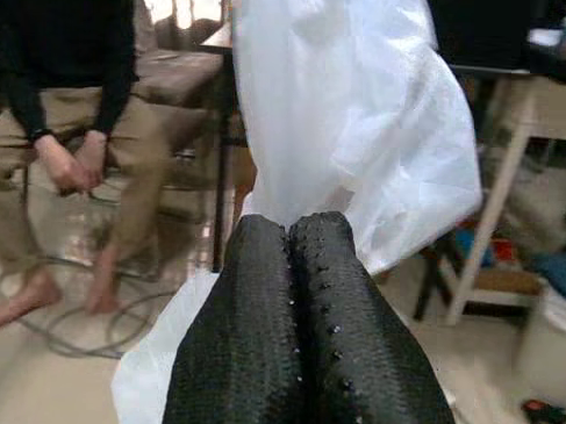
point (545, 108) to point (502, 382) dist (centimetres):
64.0
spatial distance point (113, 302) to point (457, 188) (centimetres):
121.1
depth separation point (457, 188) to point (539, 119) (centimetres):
92.1
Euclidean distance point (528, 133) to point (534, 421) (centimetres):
62.3
